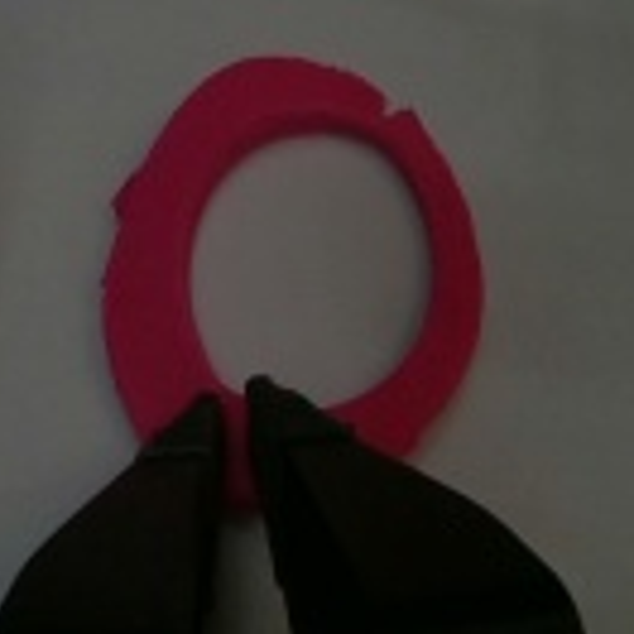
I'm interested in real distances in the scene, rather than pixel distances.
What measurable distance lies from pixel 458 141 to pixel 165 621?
0.412ft

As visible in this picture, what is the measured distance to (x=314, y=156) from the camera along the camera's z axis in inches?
6.69

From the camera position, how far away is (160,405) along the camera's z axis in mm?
142

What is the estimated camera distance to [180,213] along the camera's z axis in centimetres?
15.6

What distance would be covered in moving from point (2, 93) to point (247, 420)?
0.269ft

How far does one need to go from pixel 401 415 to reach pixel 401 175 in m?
0.044

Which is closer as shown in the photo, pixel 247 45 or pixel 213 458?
pixel 213 458

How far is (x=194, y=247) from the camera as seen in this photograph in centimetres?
15.8

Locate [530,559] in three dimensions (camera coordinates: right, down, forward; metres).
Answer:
(0.022, 0.019, 0.083)

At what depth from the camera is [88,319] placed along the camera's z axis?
15.1 cm

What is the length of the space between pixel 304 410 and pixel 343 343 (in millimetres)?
31

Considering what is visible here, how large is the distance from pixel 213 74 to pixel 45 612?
0.119 metres

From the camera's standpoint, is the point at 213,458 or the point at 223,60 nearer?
the point at 213,458

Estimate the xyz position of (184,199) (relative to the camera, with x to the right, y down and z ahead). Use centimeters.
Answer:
(-2.8, -1.9, 15.8)

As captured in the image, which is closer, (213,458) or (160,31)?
(213,458)

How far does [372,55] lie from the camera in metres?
0.181

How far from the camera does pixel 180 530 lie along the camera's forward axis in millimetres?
91

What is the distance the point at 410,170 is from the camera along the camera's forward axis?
170 mm

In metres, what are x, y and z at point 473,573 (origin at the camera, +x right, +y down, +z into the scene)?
(0.016, 0.020, 0.081)

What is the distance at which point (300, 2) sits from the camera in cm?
18.3

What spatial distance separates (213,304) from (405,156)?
5.0 cm
